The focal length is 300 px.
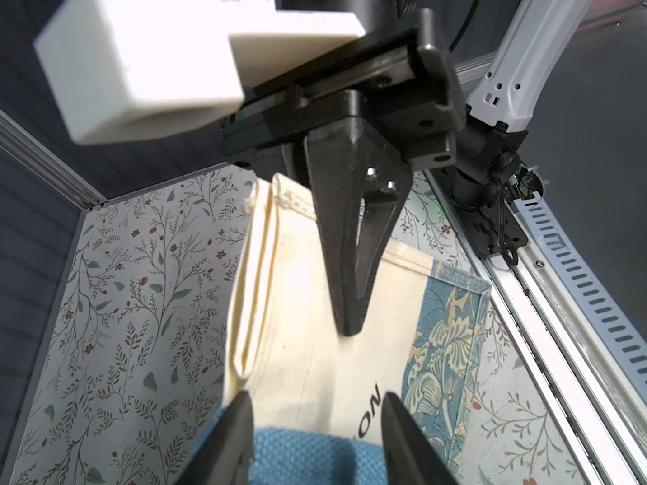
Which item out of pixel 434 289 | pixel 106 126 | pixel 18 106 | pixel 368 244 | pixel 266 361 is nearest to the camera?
pixel 106 126

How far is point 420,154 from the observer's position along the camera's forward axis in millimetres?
136

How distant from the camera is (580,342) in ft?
1.220

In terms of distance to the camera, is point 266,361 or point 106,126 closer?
point 106,126

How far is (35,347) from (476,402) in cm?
71.5

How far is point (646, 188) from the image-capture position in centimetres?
44.8

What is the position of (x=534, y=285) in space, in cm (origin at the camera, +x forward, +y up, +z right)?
(41.7, -5.3, 28.0)

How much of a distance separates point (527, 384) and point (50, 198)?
0.898 metres

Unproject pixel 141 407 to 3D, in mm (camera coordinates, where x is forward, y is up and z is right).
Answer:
(435, -222, -263)

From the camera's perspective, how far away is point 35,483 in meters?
0.410

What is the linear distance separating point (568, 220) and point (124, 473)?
0.691 metres

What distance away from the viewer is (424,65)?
10.1cm

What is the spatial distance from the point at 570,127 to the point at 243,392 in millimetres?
659

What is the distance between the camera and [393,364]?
0.150m

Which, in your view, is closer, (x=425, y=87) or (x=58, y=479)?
(x=425, y=87)

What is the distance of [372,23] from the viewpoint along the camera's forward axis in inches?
4.70

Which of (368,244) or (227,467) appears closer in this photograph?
(227,467)

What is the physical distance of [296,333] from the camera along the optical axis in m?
0.104

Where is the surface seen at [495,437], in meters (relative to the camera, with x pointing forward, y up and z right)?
(0.347, -0.201, 0.189)

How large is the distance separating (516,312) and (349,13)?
416 millimetres

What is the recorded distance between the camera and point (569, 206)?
458 mm

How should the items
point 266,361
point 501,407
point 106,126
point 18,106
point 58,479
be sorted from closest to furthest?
point 106,126 → point 266,361 → point 501,407 → point 58,479 → point 18,106
